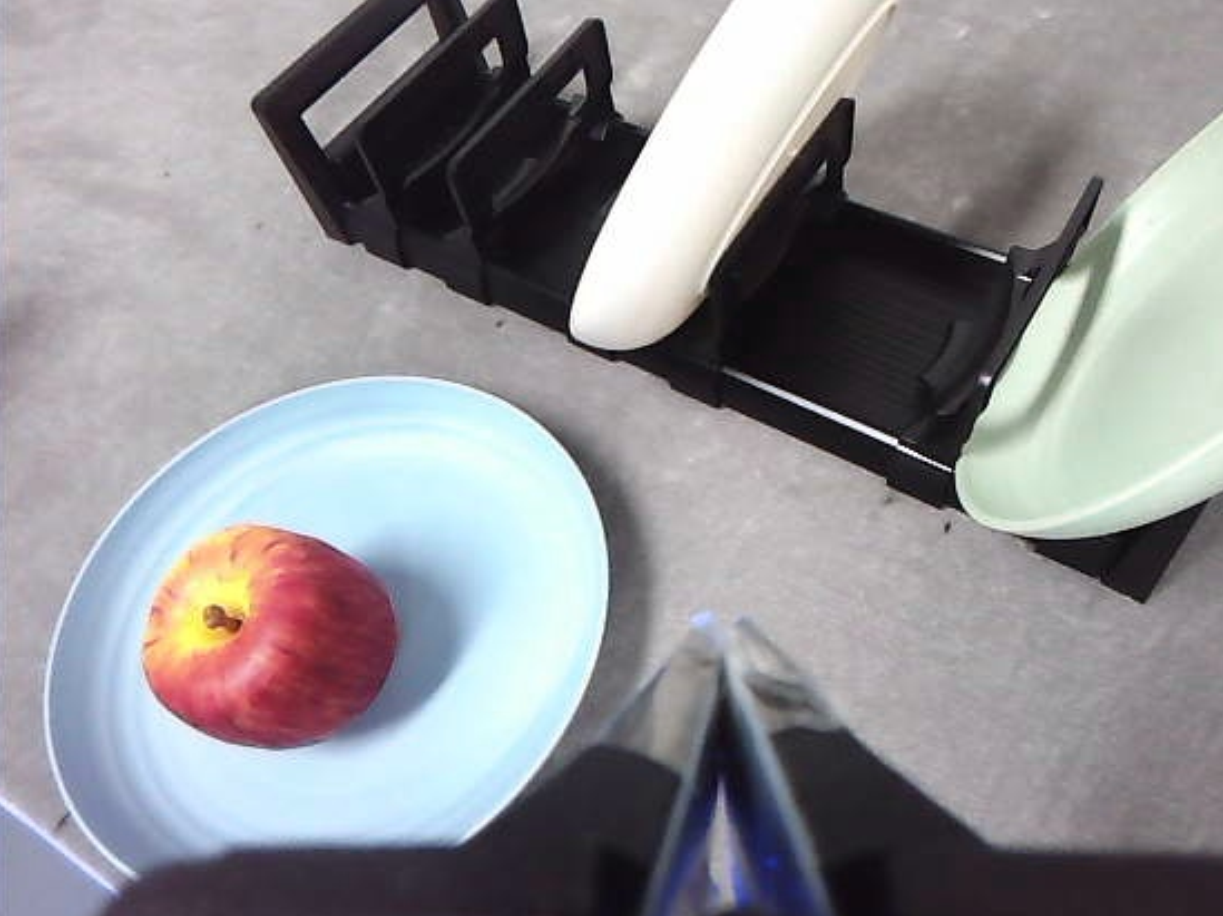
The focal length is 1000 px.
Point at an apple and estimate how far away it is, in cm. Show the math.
Pixel: (272, 634)
Opposite edges: (160, 585), (375, 692)
Apparent size = sqrt((375 - 160)^2 + (692 - 585)^2) = 240 px
Physical size ≈ 7.5 cm
Distance = focal length * physical size / apparent size = 1000 * 7.5 / 240 = 31.2 cm
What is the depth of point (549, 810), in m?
0.084
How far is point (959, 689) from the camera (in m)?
0.346
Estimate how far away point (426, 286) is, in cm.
46.5
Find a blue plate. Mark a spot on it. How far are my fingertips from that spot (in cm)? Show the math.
Where the fingertips would meet: pixel (722, 652), depth ≈ 13.4 cm
Blue plate: pixel (426, 478), depth ≈ 40.2 cm
Ahead = object depth - fingertip depth = 40.2 - 13.4 = 26.8 cm
Right of the fingertips ≈ -11.9 cm
Down from the fingertips ≈ -1.8 cm
Distance = sqrt(ahead^2 + right^2 + down^2) = sqrt(26.8^2 + (-11.9)^2 + (-1.8)^2) = 29.4 cm
